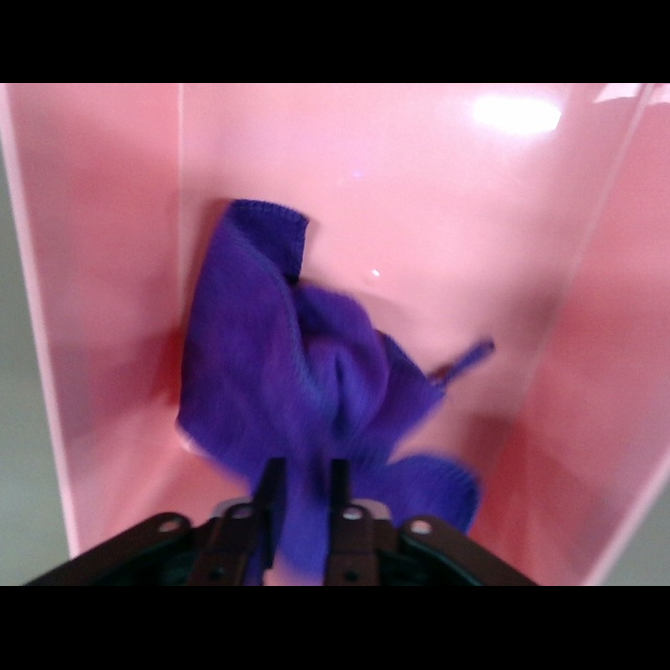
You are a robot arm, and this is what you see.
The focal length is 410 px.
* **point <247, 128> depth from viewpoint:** 202mm
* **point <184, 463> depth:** 277mm
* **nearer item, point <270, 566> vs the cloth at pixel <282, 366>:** point <270, 566>
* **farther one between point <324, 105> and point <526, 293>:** point <526, 293>
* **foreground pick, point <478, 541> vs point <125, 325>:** point <125, 325>
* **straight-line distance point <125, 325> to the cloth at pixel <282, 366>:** 82mm
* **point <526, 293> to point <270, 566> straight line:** 191mm
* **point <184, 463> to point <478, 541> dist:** 214mm
